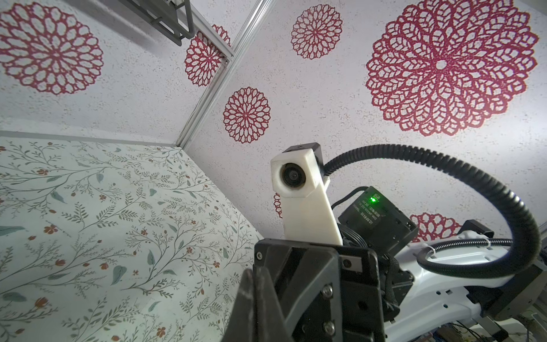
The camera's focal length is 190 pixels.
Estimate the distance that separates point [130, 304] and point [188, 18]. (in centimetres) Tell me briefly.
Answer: Somewhere around 56.8 cm.
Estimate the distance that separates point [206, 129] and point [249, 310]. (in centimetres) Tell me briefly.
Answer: Somewhere around 83.3 cm.
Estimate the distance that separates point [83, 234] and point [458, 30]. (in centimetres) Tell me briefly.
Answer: Somewhere around 96.9 cm.
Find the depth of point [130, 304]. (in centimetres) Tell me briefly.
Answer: The camera is 30.6 cm from point [130, 304].
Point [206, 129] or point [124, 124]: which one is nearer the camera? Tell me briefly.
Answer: It's point [124, 124].
